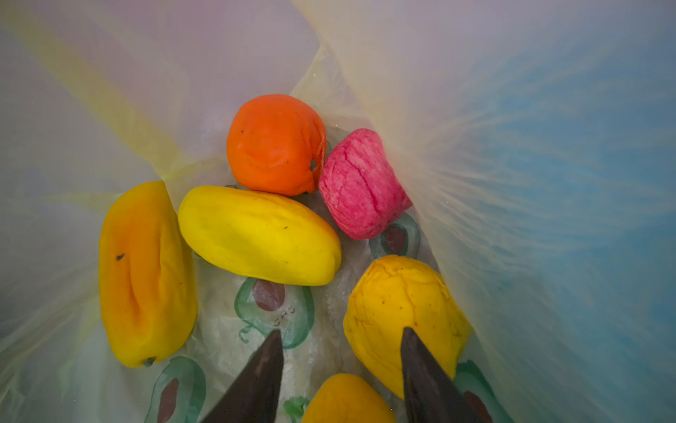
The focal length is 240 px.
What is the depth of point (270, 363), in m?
0.078
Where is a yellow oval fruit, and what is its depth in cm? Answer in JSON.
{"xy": [399, 307], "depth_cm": 11.9}
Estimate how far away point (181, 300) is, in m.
0.164
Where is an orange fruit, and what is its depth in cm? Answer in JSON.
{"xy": [274, 145], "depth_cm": 16.1}
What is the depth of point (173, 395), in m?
0.167
